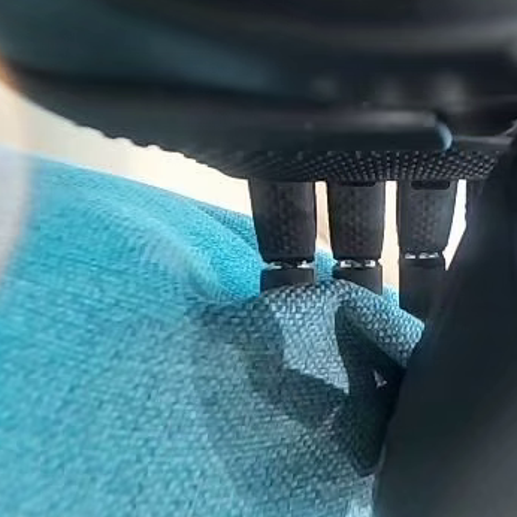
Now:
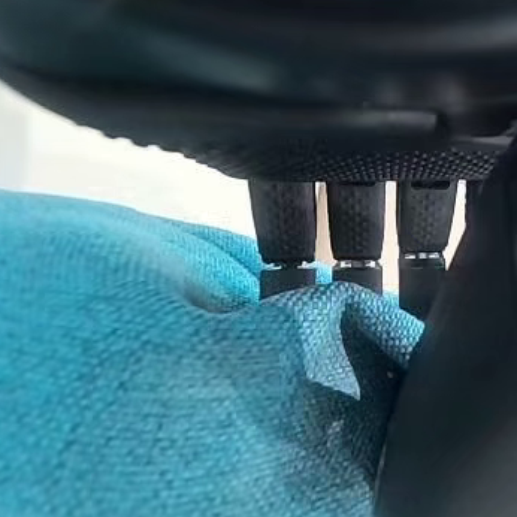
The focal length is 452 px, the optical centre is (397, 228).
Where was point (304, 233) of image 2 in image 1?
on the gripper
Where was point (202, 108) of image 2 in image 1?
on the gripper
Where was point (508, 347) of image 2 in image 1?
on the gripper
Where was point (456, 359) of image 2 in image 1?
on the gripper
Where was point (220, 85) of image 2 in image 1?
on the gripper
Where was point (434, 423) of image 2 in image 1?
on the gripper
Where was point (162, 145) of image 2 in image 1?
on the gripper
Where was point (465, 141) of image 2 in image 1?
on the gripper
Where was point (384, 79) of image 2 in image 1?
on the gripper
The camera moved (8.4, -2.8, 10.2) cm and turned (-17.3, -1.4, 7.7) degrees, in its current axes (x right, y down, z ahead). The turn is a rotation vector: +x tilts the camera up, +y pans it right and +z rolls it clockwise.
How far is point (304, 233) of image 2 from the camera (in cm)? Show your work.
Match in image 1: it moves with the camera, so can't triangulate
Depth by eye ≈ 12.2 cm
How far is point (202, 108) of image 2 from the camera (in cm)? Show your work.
Match in image 1: it moves with the camera, so can't triangulate
Depth by eye ≈ 6.5 cm
